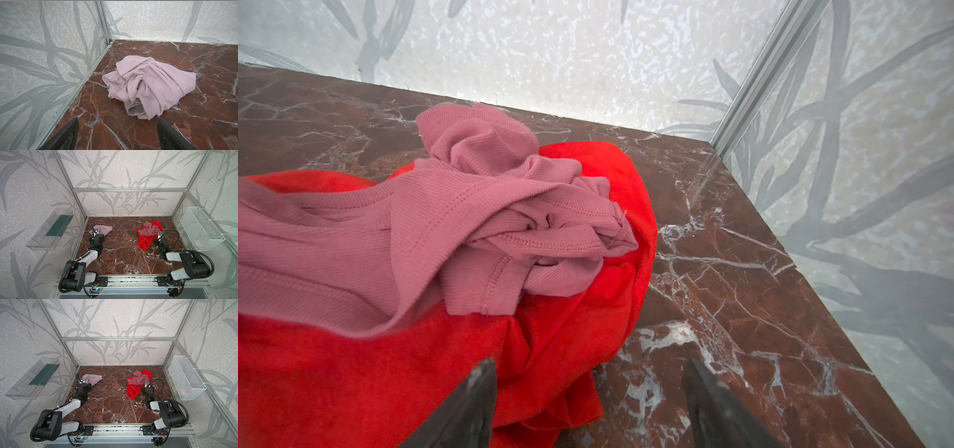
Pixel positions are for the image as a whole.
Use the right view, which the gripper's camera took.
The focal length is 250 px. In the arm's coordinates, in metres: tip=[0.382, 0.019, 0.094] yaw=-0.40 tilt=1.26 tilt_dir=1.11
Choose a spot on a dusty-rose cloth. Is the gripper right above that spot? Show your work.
Dusty-rose cloth: at (470, 217)
Spot straight below the gripper: (562, 410)
Gap right in the image ≈ -0.059 m
Gap up in the image ≈ 0.063 m
Image right, in the arm's axes = (cos(yaw), sin(yaw)) = (cos(-0.40), sin(-0.40)) = (0.921, -0.389)
Image up, in the arm's axes = (-sin(yaw), cos(yaw)) = (0.389, 0.921)
Move = gap right × image right + gap up × image up = -0.059 × (0.921, -0.389) + 0.063 × (0.389, 0.921) = (-0.030, 0.081) m
Goal = tip + move = (0.382, 0.019) + (-0.030, 0.081) = (0.352, 0.100) m
Length of the move = √((-0.030)² + 0.081²) = 0.086 m
Lined up (within 0.02 m)? 0.086 ≥ 0.02, so no
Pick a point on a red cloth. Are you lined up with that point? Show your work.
Red cloth: at (353, 380)
Spot straight below the gripper: (562, 410)
Gap right in the image ≈ -0.090 m
Gap up in the image ≈ 0.001 m
Image right, in the arm's axes = (cos(yaw), sin(yaw)) = (cos(-0.40), sin(-0.40)) = (0.921, -0.389)
Image up, in the arm's axes = (-sin(yaw), cos(yaw)) = (0.389, 0.921)
Move = gap right × image right + gap up × image up = -0.090 × (0.921, -0.389) + 0.001 × (0.389, 0.921) = (-0.083, 0.036) m
Goal = tip + move = (0.382, 0.019) + (-0.083, 0.036) = (0.299, 0.055) m
Length of the move = √((-0.083)² + 0.036²) = 0.090 m
Lined up (within 0.02 m)? 0.090 ≥ 0.02, so no
